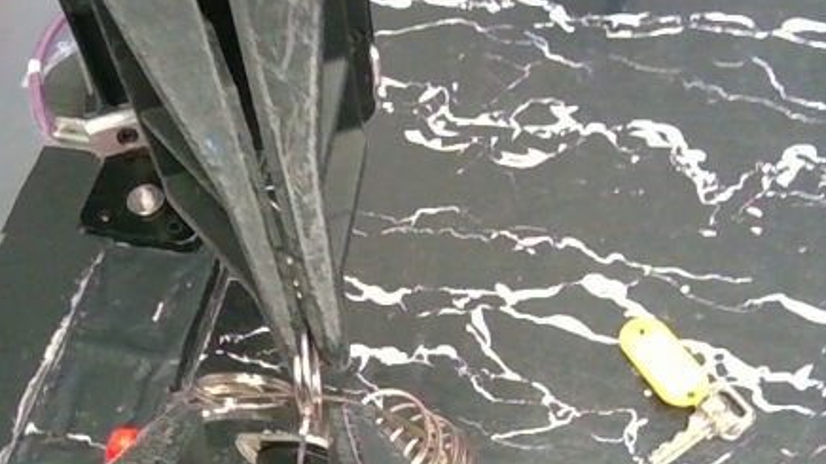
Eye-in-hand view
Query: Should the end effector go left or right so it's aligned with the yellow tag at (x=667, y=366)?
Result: My answer: right.
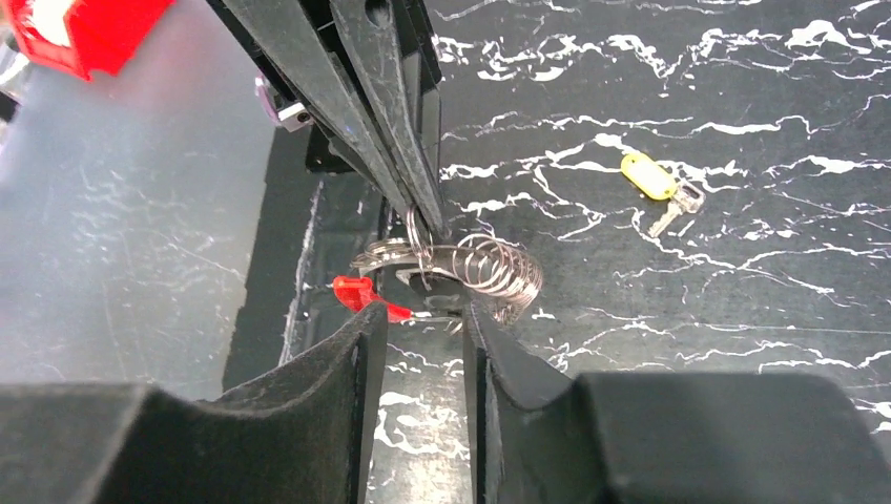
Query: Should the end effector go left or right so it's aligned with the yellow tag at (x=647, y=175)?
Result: My answer: right.
